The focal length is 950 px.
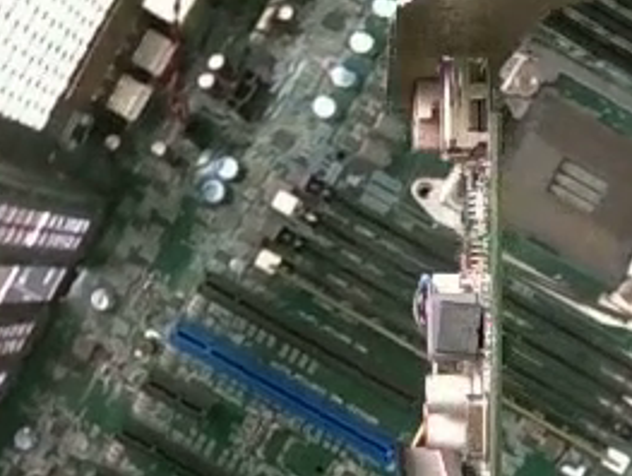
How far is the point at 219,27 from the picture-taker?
1.148 ft

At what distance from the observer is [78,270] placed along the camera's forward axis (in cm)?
35.4

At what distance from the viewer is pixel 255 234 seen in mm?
346

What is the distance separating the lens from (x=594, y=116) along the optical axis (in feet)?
1.104

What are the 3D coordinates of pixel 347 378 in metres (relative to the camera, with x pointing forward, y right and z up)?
(0.341, 0.012, -0.051)

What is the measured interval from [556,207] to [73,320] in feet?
0.591

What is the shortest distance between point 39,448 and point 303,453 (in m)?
0.098

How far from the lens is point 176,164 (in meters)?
0.351

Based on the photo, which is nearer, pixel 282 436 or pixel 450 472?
pixel 450 472

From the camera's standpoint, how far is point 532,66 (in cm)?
33.9

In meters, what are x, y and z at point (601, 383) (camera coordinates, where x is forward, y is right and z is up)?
(0.330, 0.103, -0.052)

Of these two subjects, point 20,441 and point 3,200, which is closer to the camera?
point 3,200

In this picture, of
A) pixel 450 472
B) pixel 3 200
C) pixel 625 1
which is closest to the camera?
pixel 450 472

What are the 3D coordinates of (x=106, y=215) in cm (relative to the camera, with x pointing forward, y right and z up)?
(35.1, -7.5, 0.8)

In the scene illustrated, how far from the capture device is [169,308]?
0.349 m

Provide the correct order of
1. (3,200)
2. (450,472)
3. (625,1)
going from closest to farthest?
(450,472) < (3,200) < (625,1)

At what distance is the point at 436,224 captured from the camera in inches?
13.40

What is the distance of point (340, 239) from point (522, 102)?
8.2cm

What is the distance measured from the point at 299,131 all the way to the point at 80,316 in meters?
0.105

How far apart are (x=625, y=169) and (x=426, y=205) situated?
73mm

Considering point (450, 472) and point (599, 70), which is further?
point (599, 70)

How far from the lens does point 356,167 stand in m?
0.345
